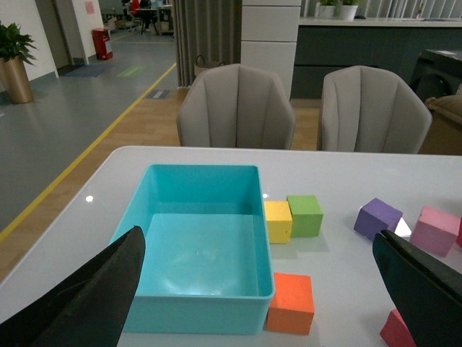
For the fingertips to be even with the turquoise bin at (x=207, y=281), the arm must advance 255 millimetres.
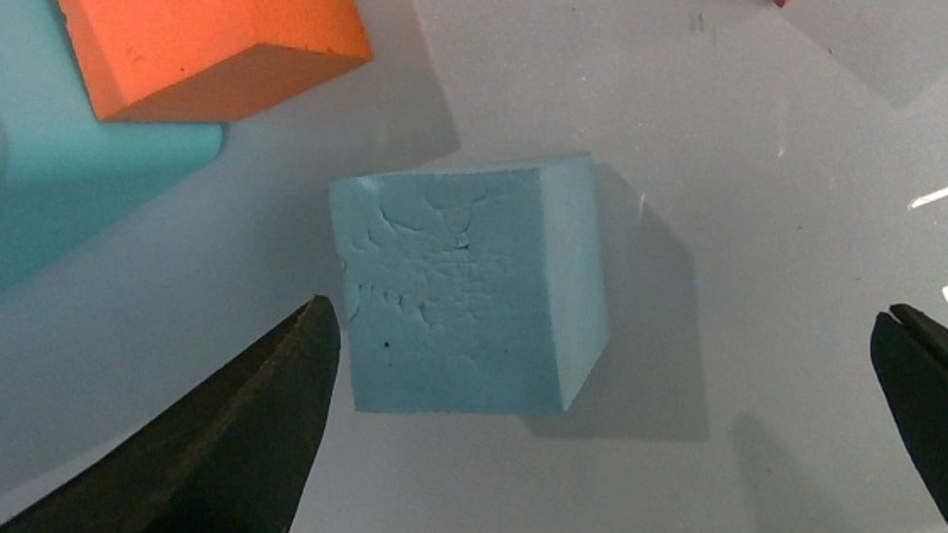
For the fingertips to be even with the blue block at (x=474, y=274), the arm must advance 51 millimetres.
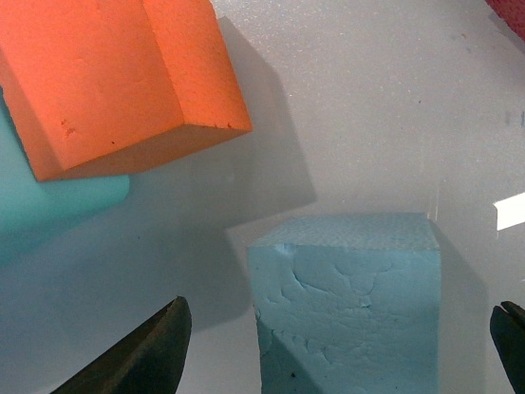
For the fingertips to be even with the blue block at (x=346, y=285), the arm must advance 10 millimetres.
